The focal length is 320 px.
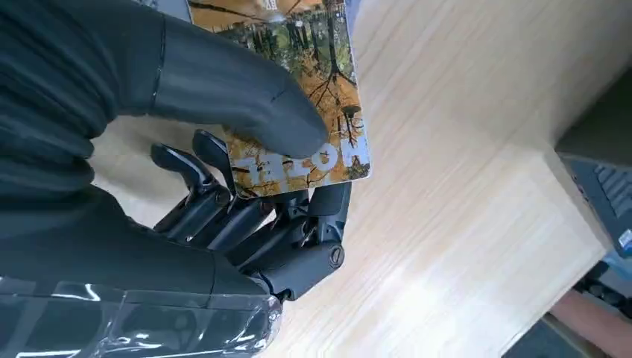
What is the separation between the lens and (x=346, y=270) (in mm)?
217

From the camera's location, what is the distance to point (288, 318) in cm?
22.1
